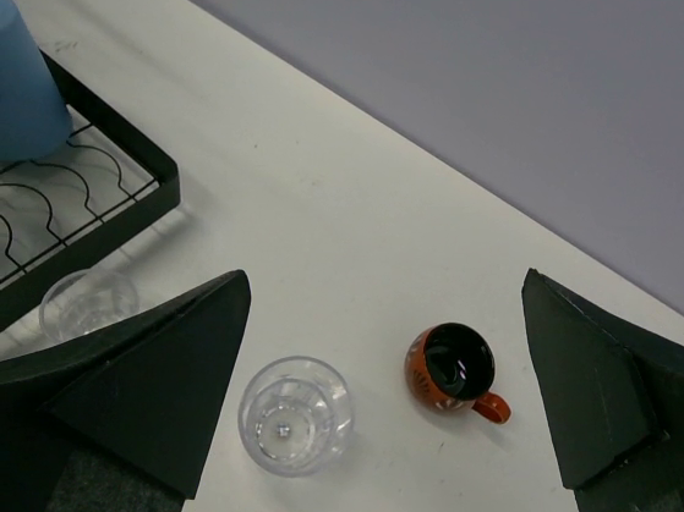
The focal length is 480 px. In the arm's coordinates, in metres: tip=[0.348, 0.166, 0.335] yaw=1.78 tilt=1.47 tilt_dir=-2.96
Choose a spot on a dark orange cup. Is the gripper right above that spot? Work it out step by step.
Dark orange cup: at (449, 361)
Spot straight below the gripper: (278, 448)
Gap right in the image ≈ 0.155 m
Gap up in the image ≈ 0.088 m
Image right, in the arm's axes = (cos(yaw), sin(yaw)) = (cos(1.78), sin(1.78)) = (-0.208, 0.978)
Image up, in the arm's axes = (-sin(yaw), cos(yaw)) = (-0.978, -0.208)
Move = gap right * image right + gap up * image up = 0.155 * (-0.208, 0.978) + 0.088 * (-0.978, -0.208) = (-0.118, 0.133) m
Goal = tip + move = (0.348, 0.166) + (-0.118, 0.133) = (0.230, 0.299) m
Length of the move = sqrt((-0.118)^2 + 0.133^2) = 0.178 m
Lined up (within 0.02 m)? 0.178 >= 0.02, so no
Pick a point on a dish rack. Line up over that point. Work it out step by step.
Dish rack: at (75, 204)
Spot straight below the gripper: (278, 448)
Gap right in the image ≈ -0.225 m
Gap up in the image ≈ 0.199 m
Image right, in the arm's axes = (cos(yaw), sin(yaw)) = (cos(1.78), sin(1.78)) = (-0.208, 0.978)
Image up, in the arm's axes = (-sin(yaw), cos(yaw)) = (-0.978, -0.208)
Move = gap right * image right + gap up * image up = -0.225 * (-0.208, 0.978) + 0.199 * (-0.978, -0.208) = (-0.148, -0.261) m
Goal = tip + move = (0.348, 0.166) + (-0.148, -0.261) = (0.200, -0.095) m
Length of the move = sqrt((-0.148)^2 + (-0.261)^2) = 0.300 m
Lined up already (within 0.02 m)? 0.300 >= 0.02, so no
